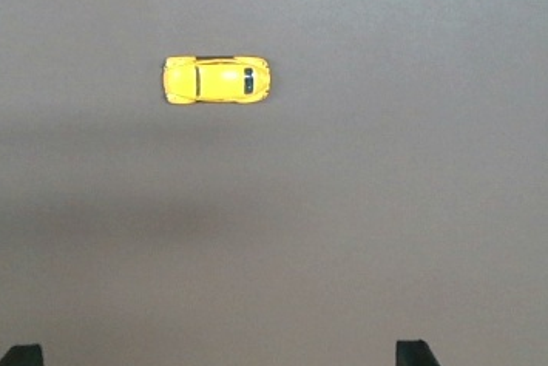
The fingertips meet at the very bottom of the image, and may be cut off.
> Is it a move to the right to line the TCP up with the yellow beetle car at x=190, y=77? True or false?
False
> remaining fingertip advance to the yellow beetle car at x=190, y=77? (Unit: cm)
Roughly 41.5 centimeters
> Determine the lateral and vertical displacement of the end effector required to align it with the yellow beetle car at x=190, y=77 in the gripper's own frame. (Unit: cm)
5.3 centimeters left / 6.5 centimeters up
